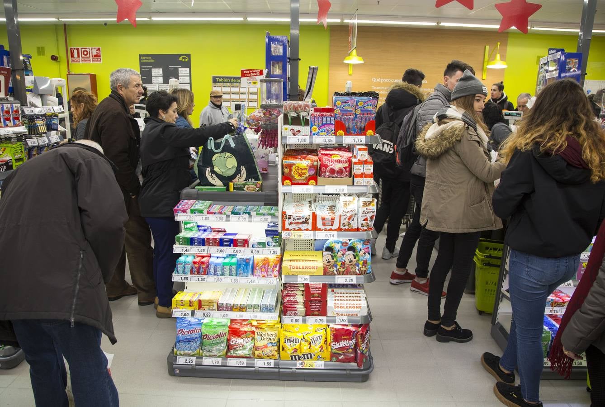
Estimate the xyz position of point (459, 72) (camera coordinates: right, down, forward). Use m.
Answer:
(1.32, -1.11, 3.64)

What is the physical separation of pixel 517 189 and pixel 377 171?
2528 mm

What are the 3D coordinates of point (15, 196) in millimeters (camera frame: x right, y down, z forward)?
(-1132, -28, 1701)

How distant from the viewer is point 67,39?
9.83 meters

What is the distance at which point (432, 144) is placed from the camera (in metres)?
2.85

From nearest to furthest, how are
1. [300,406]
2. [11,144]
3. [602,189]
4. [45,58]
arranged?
[602,189]
[300,406]
[11,144]
[45,58]

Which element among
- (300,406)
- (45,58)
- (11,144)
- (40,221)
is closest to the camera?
(40,221)

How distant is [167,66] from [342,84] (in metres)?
3.99

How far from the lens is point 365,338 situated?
2.75m

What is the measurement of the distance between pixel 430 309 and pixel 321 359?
3.41ft

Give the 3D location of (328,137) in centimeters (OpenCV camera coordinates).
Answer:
(15, -40, 260)

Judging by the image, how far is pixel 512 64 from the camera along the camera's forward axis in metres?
9.91

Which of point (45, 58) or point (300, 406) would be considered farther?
point (45, 58)

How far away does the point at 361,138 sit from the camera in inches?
103

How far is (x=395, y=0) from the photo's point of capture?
7.55m

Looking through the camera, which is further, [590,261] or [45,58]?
[45,58]

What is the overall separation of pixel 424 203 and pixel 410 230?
123 cm

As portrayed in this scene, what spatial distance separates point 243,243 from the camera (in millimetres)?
2762

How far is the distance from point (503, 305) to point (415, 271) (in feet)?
3.50

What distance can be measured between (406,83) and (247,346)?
3.04 m

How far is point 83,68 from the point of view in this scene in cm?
992

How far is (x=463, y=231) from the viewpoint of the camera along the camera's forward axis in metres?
2.89

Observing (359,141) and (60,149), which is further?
(359,141)
